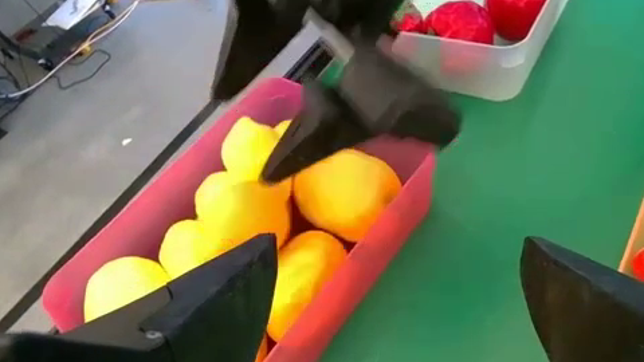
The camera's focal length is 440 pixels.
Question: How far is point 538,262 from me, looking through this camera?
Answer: Approx. 9.2 centimeters.

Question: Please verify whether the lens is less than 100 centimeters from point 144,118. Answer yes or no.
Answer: No.

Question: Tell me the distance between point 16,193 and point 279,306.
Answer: Approx. 238.8 centimeters.

